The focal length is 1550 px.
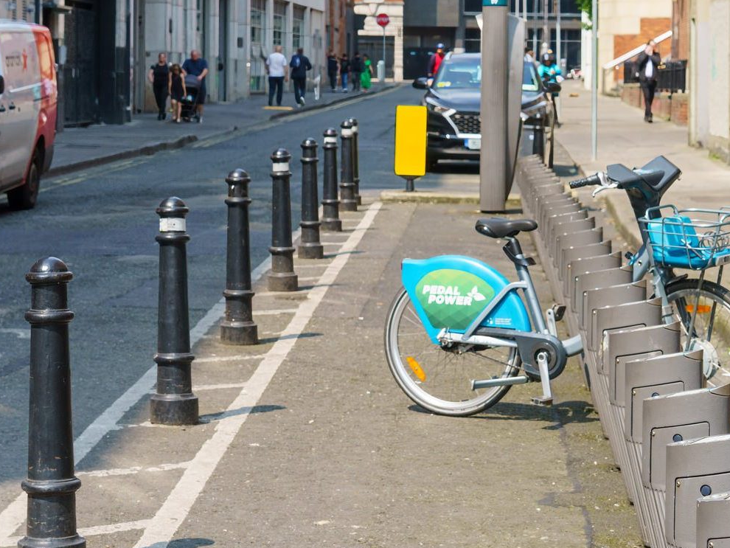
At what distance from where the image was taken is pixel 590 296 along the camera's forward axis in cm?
645

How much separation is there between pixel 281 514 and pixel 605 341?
1.44 m

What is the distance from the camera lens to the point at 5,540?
5.44 m

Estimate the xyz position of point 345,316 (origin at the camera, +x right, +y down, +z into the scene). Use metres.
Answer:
(-0.13, 0.27, 10.19)

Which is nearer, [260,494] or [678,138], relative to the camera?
[260,494]

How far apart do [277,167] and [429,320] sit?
12.8ft

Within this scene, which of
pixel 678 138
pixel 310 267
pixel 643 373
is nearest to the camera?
pixel 643 373

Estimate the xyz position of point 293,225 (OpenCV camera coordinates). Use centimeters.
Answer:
(-70, -48, 1540)

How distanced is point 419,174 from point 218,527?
42.3ft

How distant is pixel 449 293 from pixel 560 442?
894 mm

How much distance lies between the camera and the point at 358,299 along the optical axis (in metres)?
10.9

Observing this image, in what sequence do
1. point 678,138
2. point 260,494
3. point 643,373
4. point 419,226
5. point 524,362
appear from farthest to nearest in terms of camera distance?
1. point 678,138
2. point 419,226
3. point 524,362
4. point 260,494
5. point 643,373

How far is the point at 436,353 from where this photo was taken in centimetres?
768

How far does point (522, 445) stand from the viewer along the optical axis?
6915mm

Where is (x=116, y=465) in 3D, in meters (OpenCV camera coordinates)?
(-1.02, 0.78, 6.42)

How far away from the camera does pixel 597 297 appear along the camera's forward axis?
6.37 meters

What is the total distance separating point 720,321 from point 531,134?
15171mm

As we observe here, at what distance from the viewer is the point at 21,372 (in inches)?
326

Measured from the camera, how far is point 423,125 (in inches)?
720

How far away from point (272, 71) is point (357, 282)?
35.7 metres

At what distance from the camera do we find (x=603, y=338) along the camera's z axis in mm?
6196

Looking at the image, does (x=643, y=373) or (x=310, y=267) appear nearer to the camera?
(x=643, y=373)

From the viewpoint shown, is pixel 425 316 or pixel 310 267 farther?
pixel 310 267
